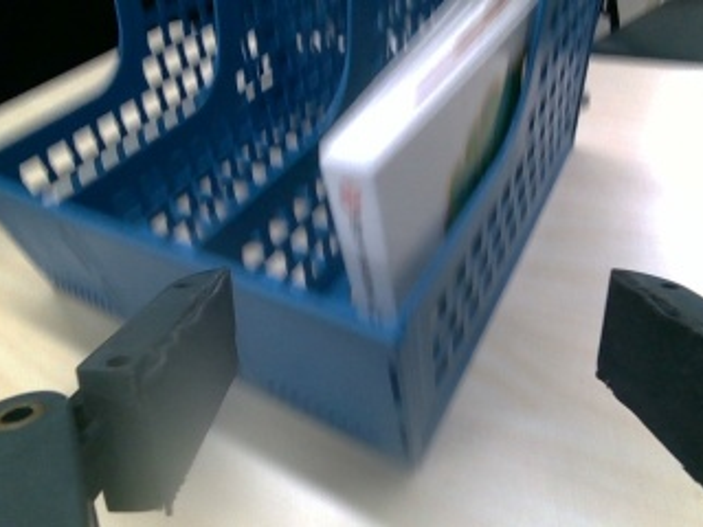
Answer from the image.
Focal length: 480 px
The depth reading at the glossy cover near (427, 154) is 0.147 m.
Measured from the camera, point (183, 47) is 0.332 m away.
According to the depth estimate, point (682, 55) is 0.873 m from the camera.
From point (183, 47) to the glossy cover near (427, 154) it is 0.258 m.
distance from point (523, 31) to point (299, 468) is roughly 0.196 m
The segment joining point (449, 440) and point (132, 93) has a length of 0.281 m.
